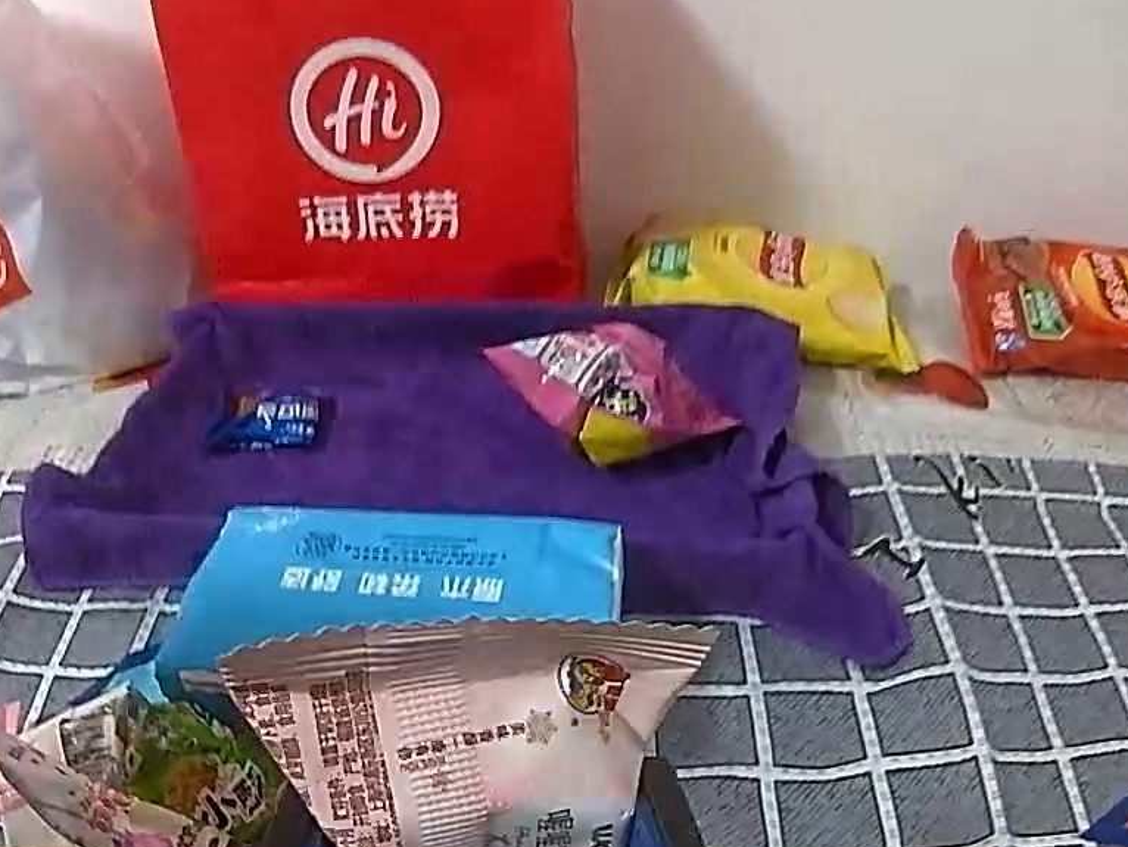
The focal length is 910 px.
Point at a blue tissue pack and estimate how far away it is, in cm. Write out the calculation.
Location: (408, 573)
Edge pixels: (178, 607), (619, 530)
Apparent size = √((619 − 178)² + (607 − 530)²) = 448 px
Actual size ≈ 16.3 cm
Distance from the camera = focal length × actual size / apparent size = 910 × 16.3 / 448 = 33.1 cm
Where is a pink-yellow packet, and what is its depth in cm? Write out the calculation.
Location: (614, 396)
Edge pixels: (565, 435), (656, 342)
Apparent size = √((656 − 565)² + (435 − 342)²) = 130 px
Actual size ≈ 6.3 cm
Distance from the camera = focal length × actual size / apparent size = 910 × 6.3 / 130 = 44.1 cm
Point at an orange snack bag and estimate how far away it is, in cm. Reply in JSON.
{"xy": [1071, 308], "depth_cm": 49.6}
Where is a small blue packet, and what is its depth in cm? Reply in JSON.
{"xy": [268, 419], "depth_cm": 47.3}
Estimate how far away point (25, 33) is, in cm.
42.5
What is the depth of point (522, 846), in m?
0.105
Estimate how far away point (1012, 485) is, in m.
0.410
